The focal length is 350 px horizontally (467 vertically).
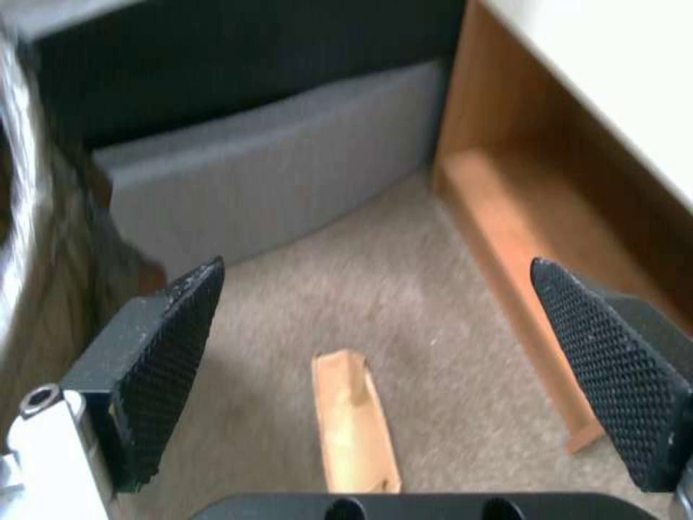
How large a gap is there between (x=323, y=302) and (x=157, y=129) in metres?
0.288

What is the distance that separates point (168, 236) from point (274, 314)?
16.9cm

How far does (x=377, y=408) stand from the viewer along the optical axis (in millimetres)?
426

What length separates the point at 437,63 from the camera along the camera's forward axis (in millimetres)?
548

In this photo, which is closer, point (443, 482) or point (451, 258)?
point (443, 482)

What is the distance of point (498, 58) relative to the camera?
1.731ft

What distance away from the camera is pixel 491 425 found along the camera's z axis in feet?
1.577

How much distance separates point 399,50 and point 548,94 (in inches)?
11.54

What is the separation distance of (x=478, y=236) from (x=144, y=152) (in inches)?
19.08

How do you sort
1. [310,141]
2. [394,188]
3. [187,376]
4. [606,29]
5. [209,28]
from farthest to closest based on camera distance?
[394,188] > [310,141] > [209,28] > [606,29] > [187,376]

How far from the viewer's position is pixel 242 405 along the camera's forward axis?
479mm

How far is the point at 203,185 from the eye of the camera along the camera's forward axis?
0.459 m

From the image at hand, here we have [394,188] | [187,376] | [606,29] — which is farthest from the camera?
[394,188]

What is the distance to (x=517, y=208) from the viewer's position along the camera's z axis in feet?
1.871

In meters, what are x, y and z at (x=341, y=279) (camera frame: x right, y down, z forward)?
(-0.011, 0.026, 0.576)

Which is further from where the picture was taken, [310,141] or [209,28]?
[310,141]

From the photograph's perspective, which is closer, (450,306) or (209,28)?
(209,28)

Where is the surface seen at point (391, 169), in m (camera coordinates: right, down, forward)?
(0.077, -0.117, 0.616)

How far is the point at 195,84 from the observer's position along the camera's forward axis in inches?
16.39

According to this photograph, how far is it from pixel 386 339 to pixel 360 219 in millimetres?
177

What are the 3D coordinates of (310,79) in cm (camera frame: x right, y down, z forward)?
(-4.9, -18.0, 47.3)

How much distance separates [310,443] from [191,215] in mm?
279

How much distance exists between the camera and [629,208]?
580 mm
